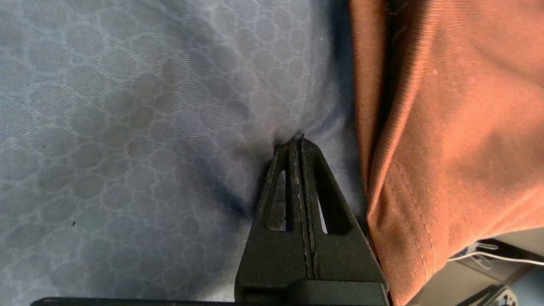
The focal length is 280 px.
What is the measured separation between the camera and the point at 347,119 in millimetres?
133

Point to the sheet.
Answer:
[128, 128]

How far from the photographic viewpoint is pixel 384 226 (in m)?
0.132

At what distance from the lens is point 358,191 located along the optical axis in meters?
0.138
